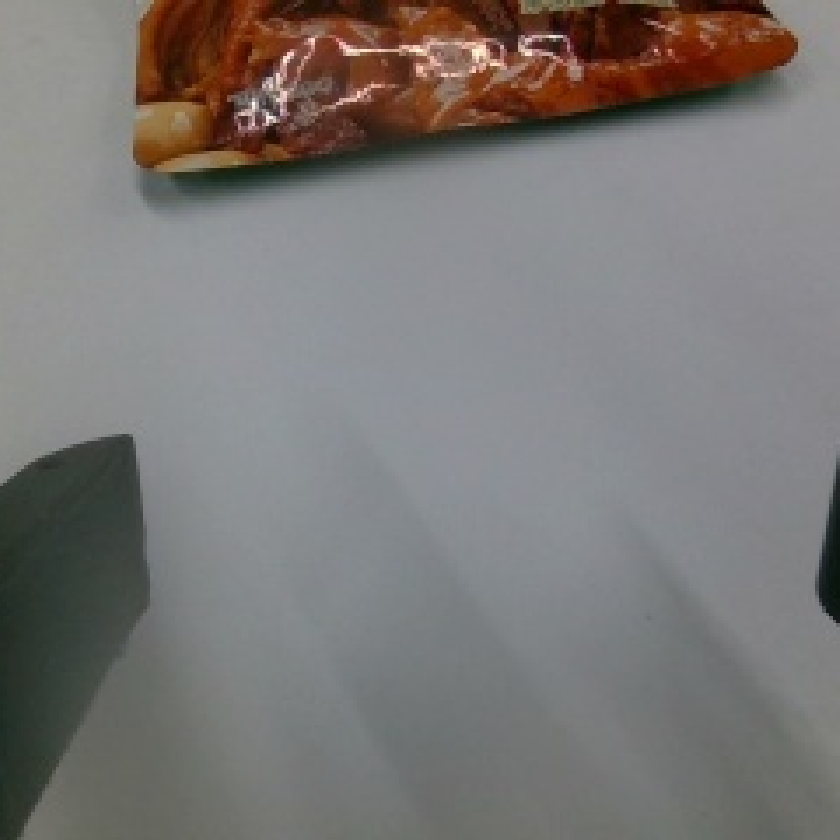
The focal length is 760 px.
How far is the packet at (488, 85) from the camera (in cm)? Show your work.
True size ~ 14.0 cm
Opposite edges: (138, 85), (715, 85)
Apparent size = 715 - 138 = 577 px
Depth = focal length * true size / apparent size = 760 * 14.0 / 577 = 18.4 cm
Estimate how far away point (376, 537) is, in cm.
13.6
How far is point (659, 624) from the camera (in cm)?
12.6
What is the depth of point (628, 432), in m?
0.14
